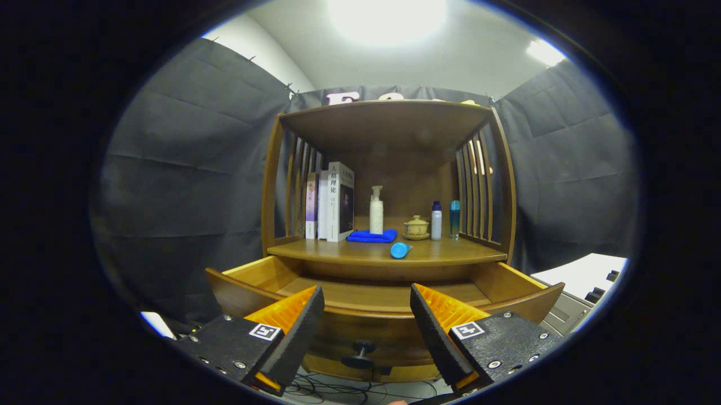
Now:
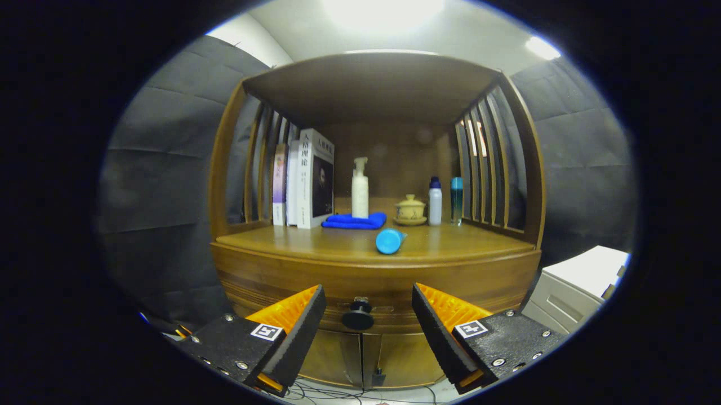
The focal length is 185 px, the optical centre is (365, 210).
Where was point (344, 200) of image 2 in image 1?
[362, 219]
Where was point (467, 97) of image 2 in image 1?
[464, 131]
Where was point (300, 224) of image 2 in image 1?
[329, 238]
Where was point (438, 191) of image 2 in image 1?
[439, 212]
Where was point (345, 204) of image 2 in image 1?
[363, 222]
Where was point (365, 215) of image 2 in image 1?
[380, 231]
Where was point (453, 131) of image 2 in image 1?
[454, 159]
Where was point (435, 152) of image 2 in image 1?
[438, 177]
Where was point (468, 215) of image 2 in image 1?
[464, 231]
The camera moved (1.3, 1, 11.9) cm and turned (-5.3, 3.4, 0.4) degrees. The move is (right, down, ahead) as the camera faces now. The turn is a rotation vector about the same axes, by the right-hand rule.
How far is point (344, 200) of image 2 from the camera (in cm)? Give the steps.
Match in image 1: (362, 219)
Lens distortion: small
With the camera's turn undone = (362, 219) rotated by (5.3, -3.4, -0.4) degrees = (351, 202)
Parallax in x = 351 - 344 = 7 px, too small to triangulate
Depth by eye ≈ 56.7 cm
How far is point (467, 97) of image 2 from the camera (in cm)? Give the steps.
Match in image 1: (464, 131)
Lens distortion: too large to triangulate
Depth by eye ≈ 31.5 cm
